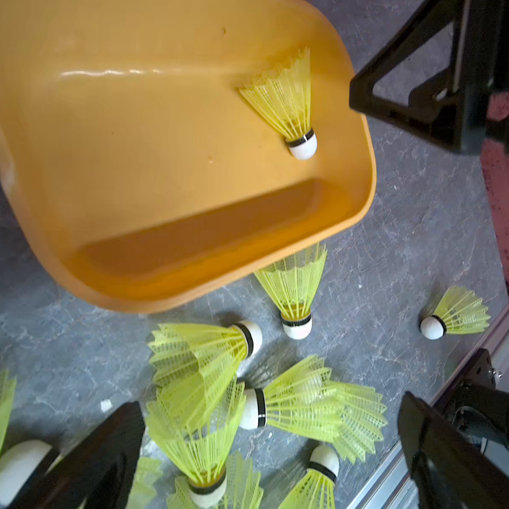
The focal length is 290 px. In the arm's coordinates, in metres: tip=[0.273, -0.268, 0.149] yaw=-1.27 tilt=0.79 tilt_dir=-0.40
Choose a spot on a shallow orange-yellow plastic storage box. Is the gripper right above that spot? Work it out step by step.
Shallow orange-yellow plastic storage box: pixel (160, 193)
Going straight down, the gripper lands at: (190, 359)
Offset right in the image ≈ -0.010 m
Offset up in the image ≈ 0.104 m
Image right, in the arm's axes = (cos(yaw), sin(yaw)) = (cos(-1.27), sin(-1.27)) = (0.296, -0.955)
Image up, in the arm's axes = (-sin(yaw), cos(yaw)) = (0.955, 0.296)
Move = offset right × image right + offset up × image up = -0.010 × (0.296, -0.955) + 0.104 × (0.955, 0.296) = (0.096, 0.040) m
Target = tip + move = (0.273, -0.268) + (0.096, 0.040) = (0.369, -0.228) m
Length of the move = √(0.096² + 0.040²) = 0.104 m
Lined up (within 0.02 m)? 0.104 ≥ 0.02, so no
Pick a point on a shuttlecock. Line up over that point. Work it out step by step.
Shuttlecock: pixel (460, 315)
Going straight down, the gripper lands at: (190, 359)
Offset right in the image ≈ 0.356 m
Offset up in the image ≈ 0.004 m
Image right, in the arm's axes = (cos(yaw), sin(yaw)) = (cos(-1.27), sin(-1.27)) = (0.296, -0.955)
Image up, in the arm's axes = (-sin(yaw), cos(yaw)) = (0.955, 0.296)
Move = offset right × image right + offset up × image up = 0.356 × (0.296, -0.955) + 0.004 × (0.955, 0.296) = (0.109, -0.339) m
Target = tip + move = (0.273, -0.268) + (0.109, -0.339) = (0.382, -0.607) m
Length of the move = √(0.109² + (-0.339)²) = 0.356 m
Lined up before the move (within 0.02 m)? 0.356 ≥ 0.02, so no
